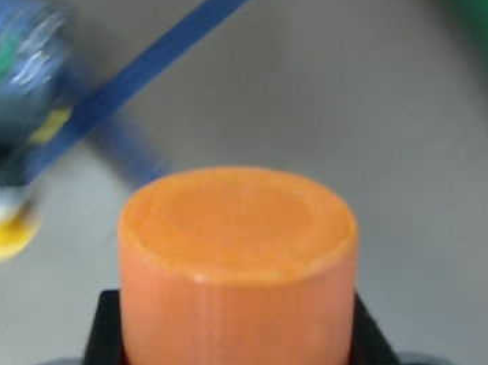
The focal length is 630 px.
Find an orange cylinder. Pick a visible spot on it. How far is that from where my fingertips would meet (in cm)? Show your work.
Where the fingertips would meet: pixel (225, 324), depth ≈ 16.0 cm
Orange cylinder: pixel (241, 254), depth ≈ 10.6 cm
Forward = object depth - fingertip depth = 10.6 - 16.0 = -5.4 cm
Right of the fingertips ≈ -0.2 cm
Down from the fingertips ≈ -3.1 cm
Straight-line distance = √(forward² + right² + down²) = √((-5.4)² + (-0.2)² + (-3.1)²) = 6.2 cm
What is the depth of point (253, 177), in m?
0.134
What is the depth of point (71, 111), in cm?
21.8
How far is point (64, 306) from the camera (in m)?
0.230
